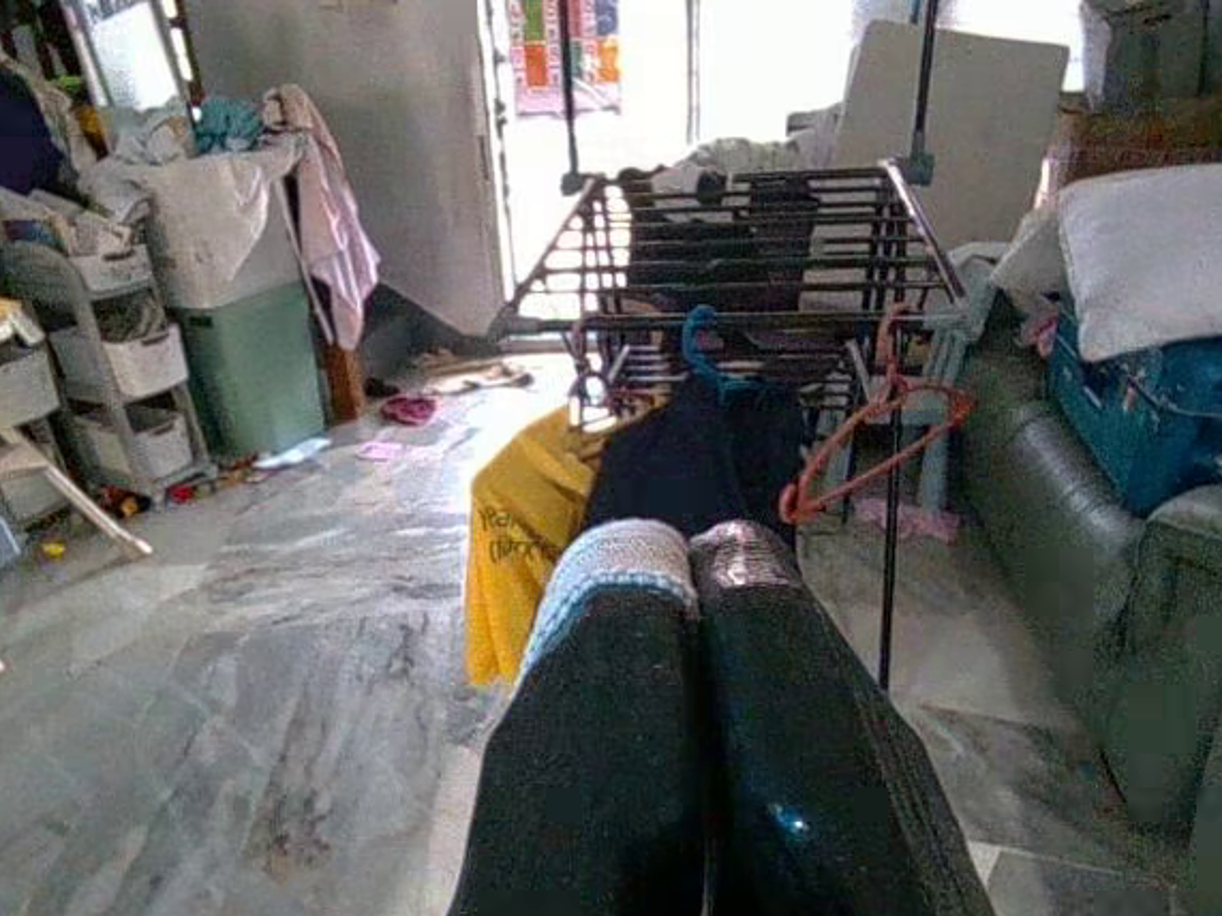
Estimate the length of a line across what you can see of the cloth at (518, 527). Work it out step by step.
Physical span: about 33.5 cm
Opposite edges: (468, 678), (558, 410)
Span in pixels = sqrt((558 - 468)^2 + (678 - 410)^2) = 283 px
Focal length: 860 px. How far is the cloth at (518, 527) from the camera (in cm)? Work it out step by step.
Distance = focal length * physical span / span in pixels = 860 * 33.5 / 283 = 101.8 cm
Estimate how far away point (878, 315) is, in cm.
95.9
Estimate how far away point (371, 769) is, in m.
1.521
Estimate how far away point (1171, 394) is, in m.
1.184
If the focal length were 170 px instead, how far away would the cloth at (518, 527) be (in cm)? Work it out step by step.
Distance = focal length * physical span / span in pixels = 170 * 33.5 / 283 = 20.1 cm
